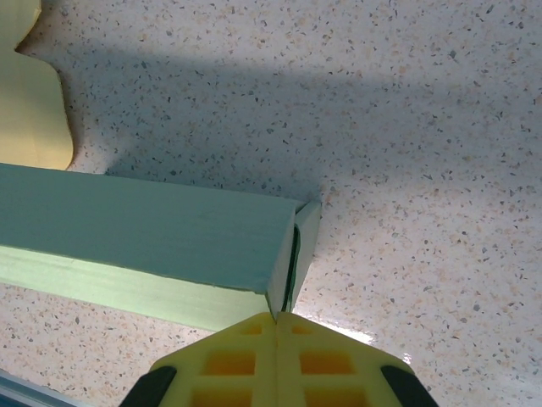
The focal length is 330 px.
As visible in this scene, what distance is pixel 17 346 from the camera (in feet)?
0.86

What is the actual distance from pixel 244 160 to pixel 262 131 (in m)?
0.02

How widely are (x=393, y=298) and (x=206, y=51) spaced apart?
19.3 centimetres

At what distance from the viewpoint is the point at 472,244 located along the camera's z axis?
0.19m

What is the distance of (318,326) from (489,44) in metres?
0.19

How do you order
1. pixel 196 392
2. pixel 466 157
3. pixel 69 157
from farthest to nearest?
pixel 69 157 > pixel 466 157 > pixel 196 392

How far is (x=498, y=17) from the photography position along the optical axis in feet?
0.58

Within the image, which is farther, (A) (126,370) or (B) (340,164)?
(A) (126,370)

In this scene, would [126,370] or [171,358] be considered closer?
[171,358]

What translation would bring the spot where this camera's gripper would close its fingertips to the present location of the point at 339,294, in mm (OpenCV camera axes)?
(40, 20, 113)

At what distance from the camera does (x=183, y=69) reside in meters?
0.21

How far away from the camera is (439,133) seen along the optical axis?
0.19 m

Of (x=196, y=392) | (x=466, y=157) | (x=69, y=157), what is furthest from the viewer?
(x=69, y=157)

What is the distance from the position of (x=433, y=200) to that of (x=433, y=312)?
6.6cm

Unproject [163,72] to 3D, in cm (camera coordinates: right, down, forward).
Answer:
(-7.1, -8.9, 21.7)

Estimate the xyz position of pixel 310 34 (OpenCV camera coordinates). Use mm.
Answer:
(23, -103, 197)

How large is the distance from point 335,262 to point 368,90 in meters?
0.10

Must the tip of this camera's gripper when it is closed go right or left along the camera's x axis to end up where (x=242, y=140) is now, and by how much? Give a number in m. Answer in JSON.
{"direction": "left", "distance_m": 0.020}

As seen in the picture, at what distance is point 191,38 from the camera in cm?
21.2

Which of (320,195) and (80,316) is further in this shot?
(80,316)

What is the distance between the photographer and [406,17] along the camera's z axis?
7.29 inches

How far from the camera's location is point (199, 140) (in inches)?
8.52

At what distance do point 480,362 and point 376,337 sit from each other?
0.196ft

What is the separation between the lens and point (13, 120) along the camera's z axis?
241 millimetres

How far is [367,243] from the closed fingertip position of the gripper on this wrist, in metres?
0.12

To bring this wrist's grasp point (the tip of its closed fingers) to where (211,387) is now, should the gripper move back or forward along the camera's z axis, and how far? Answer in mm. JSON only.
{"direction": "back", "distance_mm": 35}

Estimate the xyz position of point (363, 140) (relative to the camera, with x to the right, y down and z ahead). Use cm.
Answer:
(5.4, -3.9, 19.6)
